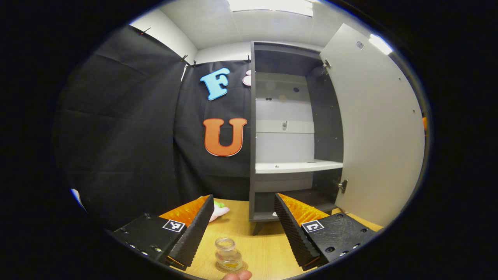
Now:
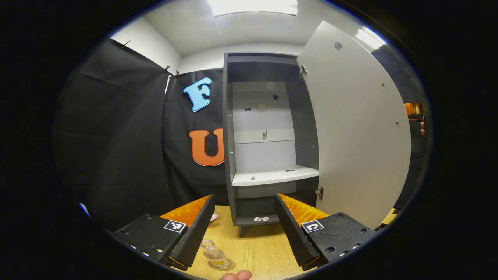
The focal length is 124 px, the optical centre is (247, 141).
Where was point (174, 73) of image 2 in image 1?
[191, 63]
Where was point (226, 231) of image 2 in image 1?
[236, 227]
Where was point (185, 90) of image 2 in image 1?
[202, 79]
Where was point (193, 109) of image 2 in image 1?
[210, 98]
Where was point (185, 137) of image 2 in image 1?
[199, 125]
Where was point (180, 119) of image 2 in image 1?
[194, 107]
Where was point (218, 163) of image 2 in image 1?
[232, 153]
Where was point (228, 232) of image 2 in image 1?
[239, 229]
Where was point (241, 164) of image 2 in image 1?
[260, 154]
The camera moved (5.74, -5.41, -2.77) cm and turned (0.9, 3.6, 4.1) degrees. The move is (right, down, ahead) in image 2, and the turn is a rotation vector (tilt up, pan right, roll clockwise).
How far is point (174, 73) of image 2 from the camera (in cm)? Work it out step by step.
Match in image 1: (191, 63)
Lens distortion: too large to triangulate
Depth by eye ~ 91.5 cm
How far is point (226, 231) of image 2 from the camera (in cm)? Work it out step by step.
Match in image 1: (236, 227)
Lens distortion: too large to triangulate
Depth by eye ~ 46.0 cm
